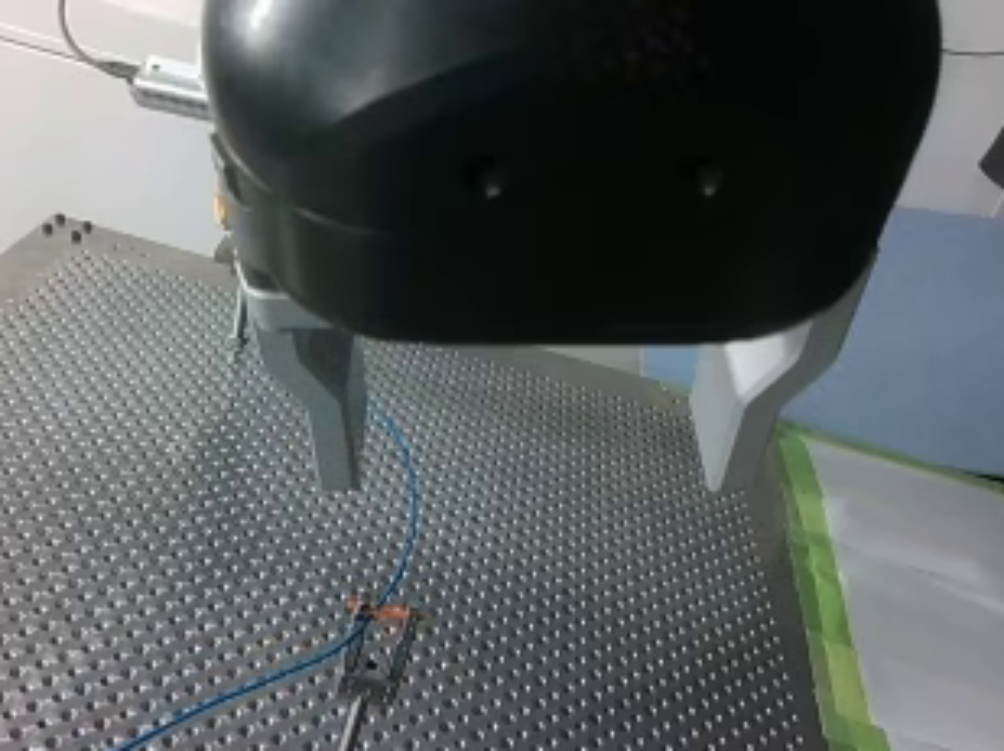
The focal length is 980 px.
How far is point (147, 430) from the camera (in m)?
0.81
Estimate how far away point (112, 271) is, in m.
1.01
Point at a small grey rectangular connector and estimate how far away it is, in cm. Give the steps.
Pixel: (167, 86)
Endpoints: (167, 112), (179, 62)
Apparent span = √((179 − 167)² + (112 − 62)²) = 51 px
Physical span ≈ 3.6 cm
Depth = focal length × physical span ÷ apparent span = 980 × 3.6 ÷ 51 = 69.2 cm
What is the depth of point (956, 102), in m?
1.44
